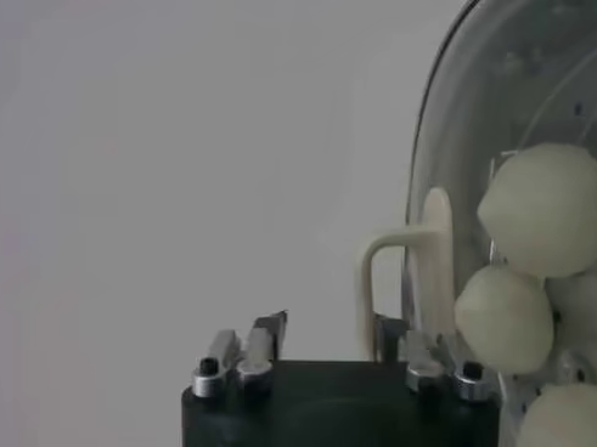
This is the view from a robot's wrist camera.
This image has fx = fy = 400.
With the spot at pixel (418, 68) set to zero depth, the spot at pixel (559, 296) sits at -25.0 cm.
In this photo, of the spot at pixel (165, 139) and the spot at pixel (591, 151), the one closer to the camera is the spot at pixel (591, 151).
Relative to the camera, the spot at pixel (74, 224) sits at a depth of 49.7 cm.
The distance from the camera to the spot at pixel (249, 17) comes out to 47.0 cm.
